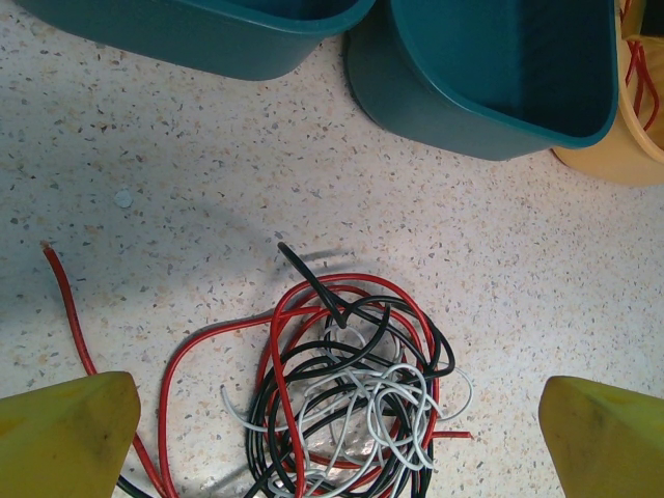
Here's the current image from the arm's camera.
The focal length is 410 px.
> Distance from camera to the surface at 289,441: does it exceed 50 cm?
No
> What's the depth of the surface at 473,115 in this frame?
About 18.6 cm
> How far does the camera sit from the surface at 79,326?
About 16.0 cm
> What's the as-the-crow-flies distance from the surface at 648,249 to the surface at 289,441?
About 35.2 cm
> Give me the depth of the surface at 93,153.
About 17.3 cm
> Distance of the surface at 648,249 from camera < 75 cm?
Yes
